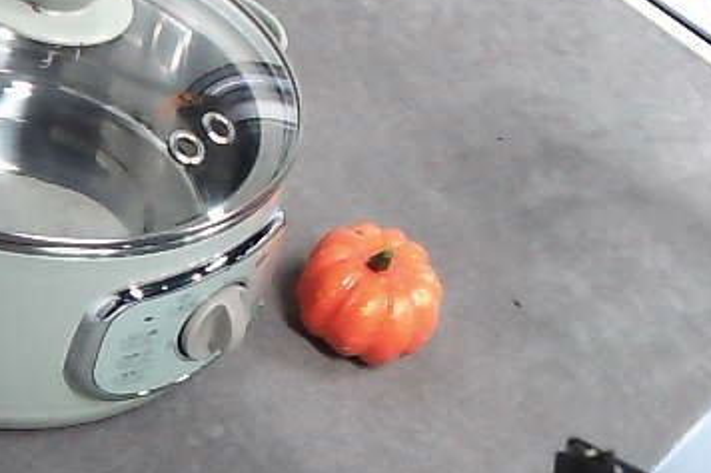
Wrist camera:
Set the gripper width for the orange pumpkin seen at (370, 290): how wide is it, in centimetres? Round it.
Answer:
Roughly 8 centimetres.
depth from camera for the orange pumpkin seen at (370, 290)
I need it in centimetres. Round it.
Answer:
Close to 49 centimetres.
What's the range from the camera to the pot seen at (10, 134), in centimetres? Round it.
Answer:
Somewhere near 50 centimetres.
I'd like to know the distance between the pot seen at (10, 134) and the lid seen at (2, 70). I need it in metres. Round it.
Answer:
They're about 0.05 metres apart.
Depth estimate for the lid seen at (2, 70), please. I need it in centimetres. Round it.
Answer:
The lid seen at (2, 70) sits about 45 centimetres away.
